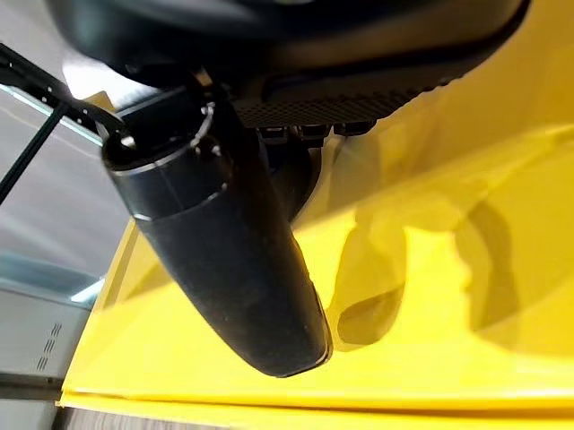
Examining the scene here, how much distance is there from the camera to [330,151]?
226 mm

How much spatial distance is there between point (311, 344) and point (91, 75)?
0.287 feet

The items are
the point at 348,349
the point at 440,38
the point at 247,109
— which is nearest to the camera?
the point at 440,38

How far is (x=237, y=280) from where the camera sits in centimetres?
6.6

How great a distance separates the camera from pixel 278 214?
6.9cm

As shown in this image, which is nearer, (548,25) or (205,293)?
(205,293)

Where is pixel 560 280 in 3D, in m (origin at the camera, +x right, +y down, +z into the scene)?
(0.107, 0.023, 0.105)

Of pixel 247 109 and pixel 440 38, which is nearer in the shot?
pixel 440 38

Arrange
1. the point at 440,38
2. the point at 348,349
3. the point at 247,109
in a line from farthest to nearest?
the point at 348,349 > the point at 247,109 > the point at 440,38

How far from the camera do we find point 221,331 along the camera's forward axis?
0.078 m

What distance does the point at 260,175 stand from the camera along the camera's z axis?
0.208 ft

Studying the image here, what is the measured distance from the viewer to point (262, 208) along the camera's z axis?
0.207ft

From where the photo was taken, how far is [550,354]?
0.321 ft

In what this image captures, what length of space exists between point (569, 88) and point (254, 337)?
0.192 metres

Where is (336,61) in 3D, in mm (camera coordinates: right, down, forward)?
(9, -29, 49)

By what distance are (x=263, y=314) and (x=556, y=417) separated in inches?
4.28

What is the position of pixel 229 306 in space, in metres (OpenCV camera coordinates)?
(-0.015, 0.022, 0.070)

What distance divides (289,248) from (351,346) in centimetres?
8.3

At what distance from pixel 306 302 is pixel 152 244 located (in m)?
0.045

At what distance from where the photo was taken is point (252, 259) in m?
0.065

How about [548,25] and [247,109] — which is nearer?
[247,109]

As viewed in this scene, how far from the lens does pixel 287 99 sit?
0.203ft

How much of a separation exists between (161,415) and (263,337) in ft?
0.515
